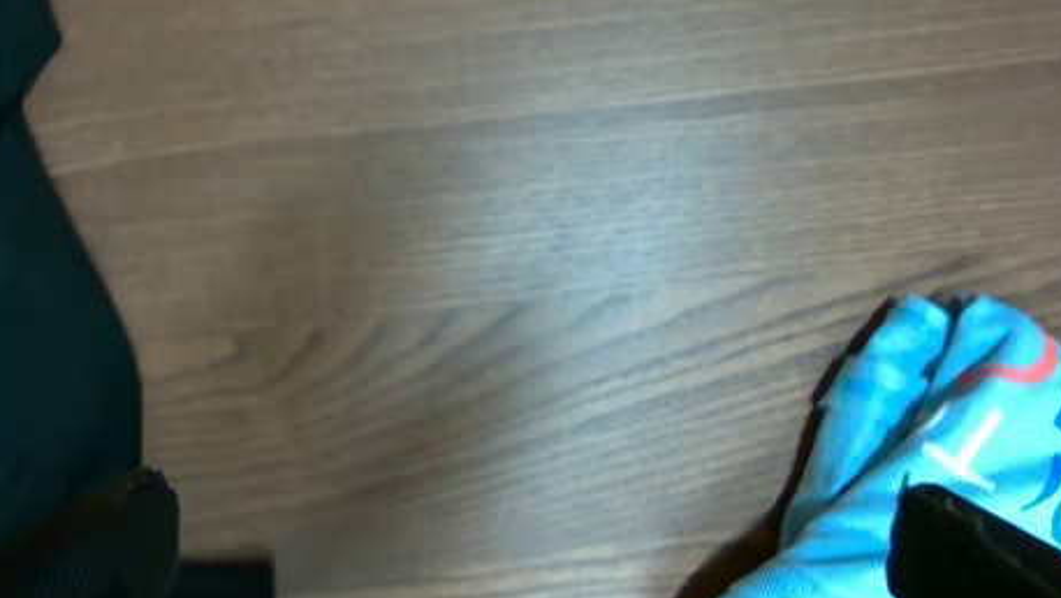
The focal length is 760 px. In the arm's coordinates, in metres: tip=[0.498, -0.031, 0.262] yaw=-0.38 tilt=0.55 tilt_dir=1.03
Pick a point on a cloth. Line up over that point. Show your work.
Cloth: pixel (969, 409)
Going straight down, the gripper lands at: (479, 362)
Offset right in the picture ≈ 0.214 m
Offset up in the picture ≈ -0.018 m
Picture right, in the arm's axes = (cos(yaw), sin(yaw)) = (cos(-0.38), sin(-0.38)) = (0.929, -0.371)
Picture up, in the arm's axes = (-sin(yaw), cos(yaw)) = (0.371, 0.929)
Move = offset right · picture right + offset up · picture up = 0.214 · (0.929, -0.371) + (-0.018) · (0.371, 0.929) = (0.192, -0.096) m
New position = tip + move = (0.498, -0.031) + (0.192, -0.096) = (0.690, -0.127) m
Length of the move = √(0.192² + (-0.096)²) = 0.215 m
Lined up to begin with (within 0.02 m)? 0.215 ≥ 0.02, so no
